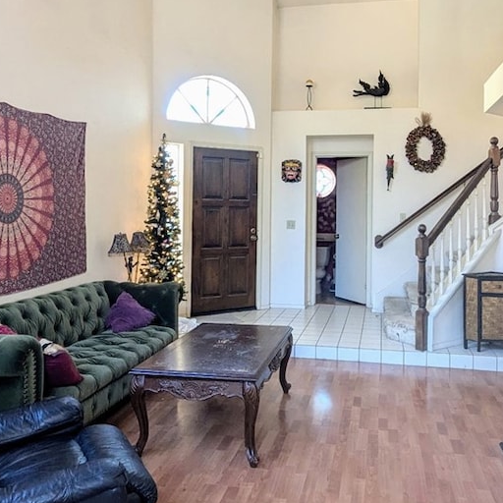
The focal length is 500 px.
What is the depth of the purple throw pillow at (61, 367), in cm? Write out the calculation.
Opposite edges: (47, 340), (55, 389)
Real span ≈ 29.7 cm
Span in pixels = √((55 − 47)² + (389 − 340)²) = 50 px
Distance from the camera = focal length × real span ÷ span in pixels = 500 × 29.7 ÷ 50 = 297.0 cm
